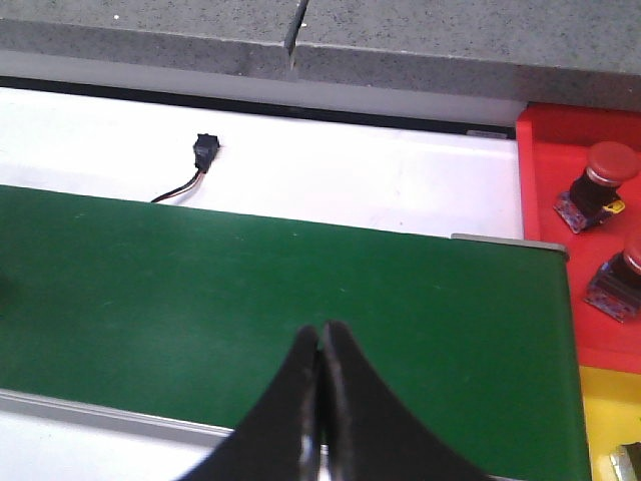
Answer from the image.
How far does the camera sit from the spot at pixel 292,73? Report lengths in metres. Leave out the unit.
0.461

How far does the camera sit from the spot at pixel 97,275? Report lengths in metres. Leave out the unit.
0.340

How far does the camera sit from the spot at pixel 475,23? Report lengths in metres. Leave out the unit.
0.441

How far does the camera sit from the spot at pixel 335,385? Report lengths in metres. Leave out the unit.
0.085

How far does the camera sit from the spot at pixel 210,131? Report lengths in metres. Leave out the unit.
0.511

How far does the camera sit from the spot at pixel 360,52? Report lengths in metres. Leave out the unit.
0.429

